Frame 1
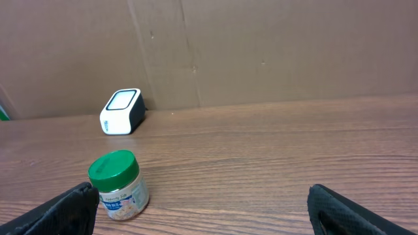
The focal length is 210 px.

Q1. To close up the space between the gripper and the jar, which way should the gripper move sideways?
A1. left

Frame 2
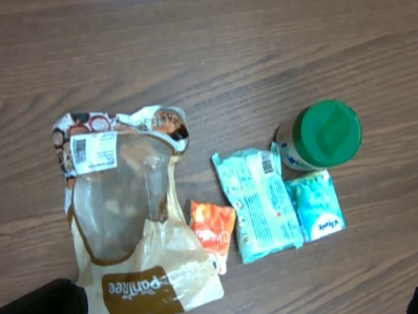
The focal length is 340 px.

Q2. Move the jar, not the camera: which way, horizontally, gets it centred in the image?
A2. left

